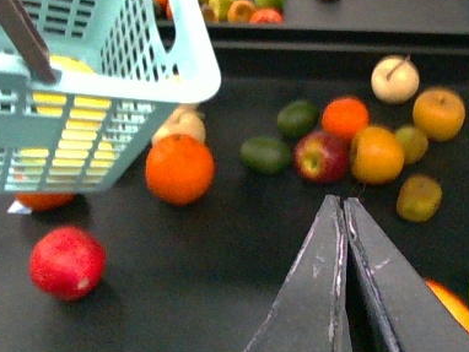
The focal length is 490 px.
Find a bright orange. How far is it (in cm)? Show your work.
Pixel: (181, 163)
Opposite edges: (163, 200), (194, 139)
Size in the image = sqrt((194 - 163)^2 + (200 - 139)^2) = 68 px
Real size: about 9.5 cm
Distance from the camera = focal length * real size / size in the image = 490 * 9.5 / 68 = 68.5 cm
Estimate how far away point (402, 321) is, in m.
0.07
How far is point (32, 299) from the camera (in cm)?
57.3
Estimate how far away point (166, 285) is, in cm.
58.9
